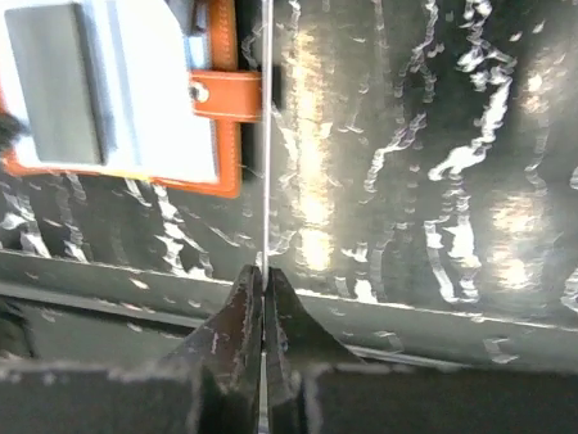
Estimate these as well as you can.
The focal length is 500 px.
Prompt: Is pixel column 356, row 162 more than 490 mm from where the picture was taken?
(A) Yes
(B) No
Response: (B)

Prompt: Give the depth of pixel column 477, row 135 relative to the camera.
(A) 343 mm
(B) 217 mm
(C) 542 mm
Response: (B)

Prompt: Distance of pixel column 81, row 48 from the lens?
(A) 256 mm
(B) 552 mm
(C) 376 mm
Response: (A)

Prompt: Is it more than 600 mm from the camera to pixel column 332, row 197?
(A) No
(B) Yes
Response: (A)

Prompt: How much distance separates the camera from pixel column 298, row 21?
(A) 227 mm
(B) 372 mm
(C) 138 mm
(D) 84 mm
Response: (A)

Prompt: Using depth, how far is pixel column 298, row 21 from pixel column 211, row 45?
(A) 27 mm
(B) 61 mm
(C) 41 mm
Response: (C)

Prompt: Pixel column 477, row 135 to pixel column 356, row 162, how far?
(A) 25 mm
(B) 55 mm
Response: (B)

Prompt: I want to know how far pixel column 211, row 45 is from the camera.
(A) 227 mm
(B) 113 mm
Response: (A)

